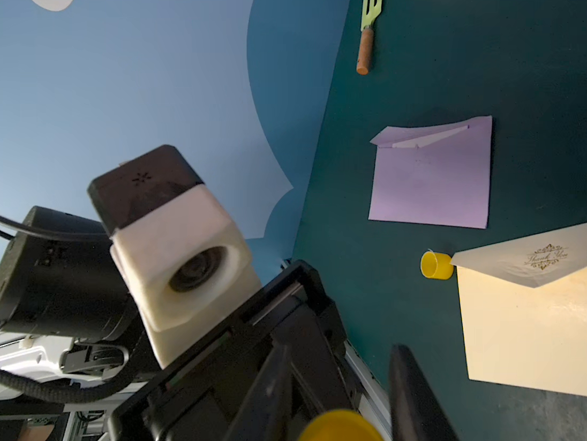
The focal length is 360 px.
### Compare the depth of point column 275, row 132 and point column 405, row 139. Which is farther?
Point column 275, row 132

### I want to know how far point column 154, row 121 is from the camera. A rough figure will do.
69 centimeters

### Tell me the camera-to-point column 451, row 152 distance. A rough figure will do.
40 centimeters

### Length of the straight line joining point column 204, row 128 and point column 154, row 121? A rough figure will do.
9 centimeters

